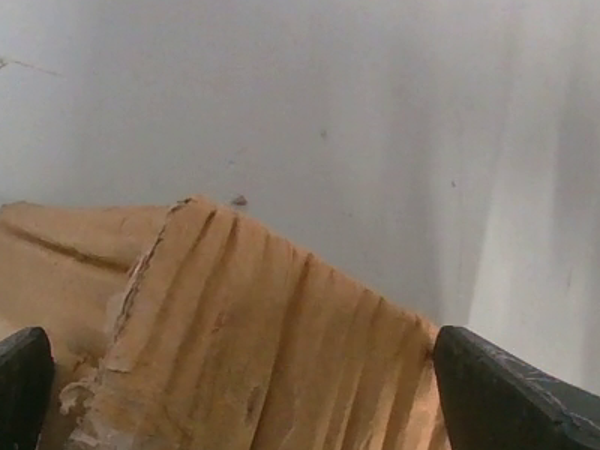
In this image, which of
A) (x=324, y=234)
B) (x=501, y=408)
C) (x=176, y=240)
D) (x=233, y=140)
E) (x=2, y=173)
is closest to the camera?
(x=501, y=408)

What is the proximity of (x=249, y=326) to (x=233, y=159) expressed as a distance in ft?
0.75

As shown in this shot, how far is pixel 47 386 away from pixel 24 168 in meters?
0.19

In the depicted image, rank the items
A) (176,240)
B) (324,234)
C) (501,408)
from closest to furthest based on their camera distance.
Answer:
1. (501,408)
2. (176,240)
3. (324,234)

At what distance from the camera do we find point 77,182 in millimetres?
312

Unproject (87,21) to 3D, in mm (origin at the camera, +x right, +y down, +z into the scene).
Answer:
(-105, -100, 317)

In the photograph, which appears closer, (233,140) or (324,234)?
(233,140)

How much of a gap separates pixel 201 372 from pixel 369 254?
0.932ft

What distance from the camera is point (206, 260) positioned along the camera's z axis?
13.7 cm

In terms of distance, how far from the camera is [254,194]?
1.193 feet

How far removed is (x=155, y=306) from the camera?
0.418 ft

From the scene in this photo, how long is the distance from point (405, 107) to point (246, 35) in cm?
11.8

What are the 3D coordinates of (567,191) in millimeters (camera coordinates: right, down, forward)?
(201, -25, 506)

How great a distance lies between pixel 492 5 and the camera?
1.536 feet

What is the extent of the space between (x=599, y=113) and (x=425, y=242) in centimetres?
20.6

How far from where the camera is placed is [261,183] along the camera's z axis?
14.42 inches

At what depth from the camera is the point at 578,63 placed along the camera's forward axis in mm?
516

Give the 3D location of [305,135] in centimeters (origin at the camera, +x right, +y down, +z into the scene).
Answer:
(0.2, -5.2, 38.3)

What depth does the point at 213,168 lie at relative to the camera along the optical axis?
351mm

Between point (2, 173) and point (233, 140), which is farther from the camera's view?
point (233, 140)

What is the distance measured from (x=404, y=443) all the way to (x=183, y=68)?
0.824 ft

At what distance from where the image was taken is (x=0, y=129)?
0.29 metres

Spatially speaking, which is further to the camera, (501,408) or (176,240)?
(176,240)
